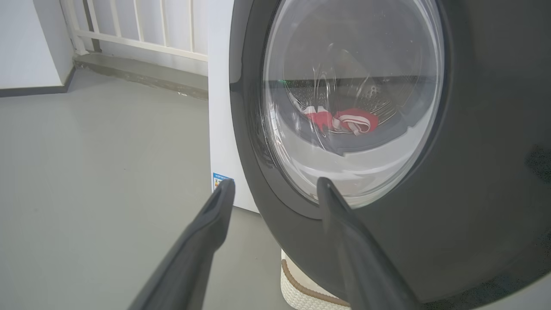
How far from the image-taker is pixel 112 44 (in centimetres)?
118.1

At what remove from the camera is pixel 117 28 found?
106.5 centimetres

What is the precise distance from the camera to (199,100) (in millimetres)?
1194

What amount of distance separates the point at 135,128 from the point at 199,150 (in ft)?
1.127

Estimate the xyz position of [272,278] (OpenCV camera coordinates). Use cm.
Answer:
(-0.9, 32.7, 52.1)

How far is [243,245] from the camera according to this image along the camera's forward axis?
0.587m

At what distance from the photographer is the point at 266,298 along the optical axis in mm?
484

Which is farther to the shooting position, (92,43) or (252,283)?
(92,43)

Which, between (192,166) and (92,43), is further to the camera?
(92,43)

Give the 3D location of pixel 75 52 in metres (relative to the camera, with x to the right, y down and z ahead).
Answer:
(-1.163, -0.557, 1.151)

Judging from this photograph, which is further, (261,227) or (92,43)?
(92,43)

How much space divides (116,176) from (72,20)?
1.013 meters

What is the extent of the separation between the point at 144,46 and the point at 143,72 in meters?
0.140

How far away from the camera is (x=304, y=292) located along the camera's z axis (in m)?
0.371

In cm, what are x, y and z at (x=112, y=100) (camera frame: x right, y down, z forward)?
(-86.6, -25.3, 108.7)

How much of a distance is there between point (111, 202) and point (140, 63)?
929mm

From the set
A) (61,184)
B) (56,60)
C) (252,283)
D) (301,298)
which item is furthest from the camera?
(56,60)

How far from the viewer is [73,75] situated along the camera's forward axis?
3.866 ft

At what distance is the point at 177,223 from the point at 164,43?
37.16 inches

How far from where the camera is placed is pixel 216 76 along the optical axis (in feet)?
1.500

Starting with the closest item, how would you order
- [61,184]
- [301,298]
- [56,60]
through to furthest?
[301,298] → [61,184] → [56,60]

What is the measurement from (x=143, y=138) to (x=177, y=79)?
0.425 m

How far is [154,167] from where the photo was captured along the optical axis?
2.598ft
